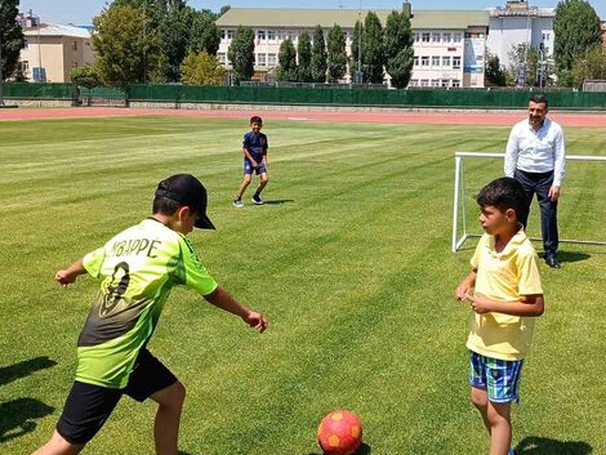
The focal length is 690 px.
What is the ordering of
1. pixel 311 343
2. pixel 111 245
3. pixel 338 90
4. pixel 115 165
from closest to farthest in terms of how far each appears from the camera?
pixel 111 245, pixel 311 343, pixel 115 165, pixel 338 90

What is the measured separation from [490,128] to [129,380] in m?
41.8

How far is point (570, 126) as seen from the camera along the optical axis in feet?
144

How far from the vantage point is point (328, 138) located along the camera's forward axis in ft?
108

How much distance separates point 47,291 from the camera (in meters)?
8.90

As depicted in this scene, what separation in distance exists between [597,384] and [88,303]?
18.7ft

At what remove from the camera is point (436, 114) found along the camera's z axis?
61660 mm

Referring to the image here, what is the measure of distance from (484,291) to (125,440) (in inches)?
113

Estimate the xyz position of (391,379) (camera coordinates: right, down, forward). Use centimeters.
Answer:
(78, 133, 609)

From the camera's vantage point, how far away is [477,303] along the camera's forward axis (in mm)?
4041

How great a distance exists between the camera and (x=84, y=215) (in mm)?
13415

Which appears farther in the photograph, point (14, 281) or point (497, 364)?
point (14, 281)

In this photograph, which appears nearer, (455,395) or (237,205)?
(455,395)

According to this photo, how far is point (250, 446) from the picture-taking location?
509 centimetres

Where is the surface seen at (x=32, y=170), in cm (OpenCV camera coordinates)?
(-740, -160, 1998)

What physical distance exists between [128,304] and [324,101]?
209 feet

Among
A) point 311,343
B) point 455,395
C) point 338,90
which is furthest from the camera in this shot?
point 338,90

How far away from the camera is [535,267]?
4094 millimetres

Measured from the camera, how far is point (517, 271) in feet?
13.2

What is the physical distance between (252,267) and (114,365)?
19.9ft

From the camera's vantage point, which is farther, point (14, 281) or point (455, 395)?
point (14, 281)

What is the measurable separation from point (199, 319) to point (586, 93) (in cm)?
6018

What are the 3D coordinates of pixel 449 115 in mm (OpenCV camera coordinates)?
(13037, -9999, 60009)
